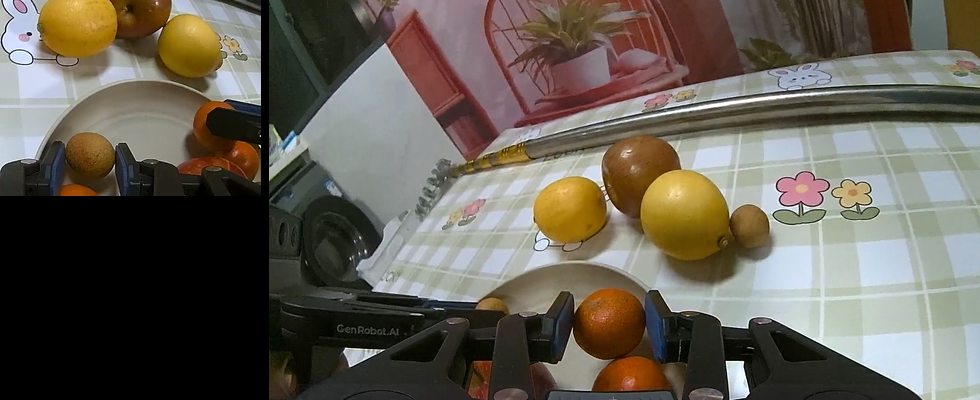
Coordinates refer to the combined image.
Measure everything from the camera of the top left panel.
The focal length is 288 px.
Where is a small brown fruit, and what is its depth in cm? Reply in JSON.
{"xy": [90, 155], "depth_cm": 14.3}
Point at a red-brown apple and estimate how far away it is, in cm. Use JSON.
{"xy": [138, 3], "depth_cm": 23.9}
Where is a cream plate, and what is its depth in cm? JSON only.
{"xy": [132, 106], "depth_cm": 21.3}
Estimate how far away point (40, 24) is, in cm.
21.0
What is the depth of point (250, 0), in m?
0.419
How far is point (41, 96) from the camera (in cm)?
21.0
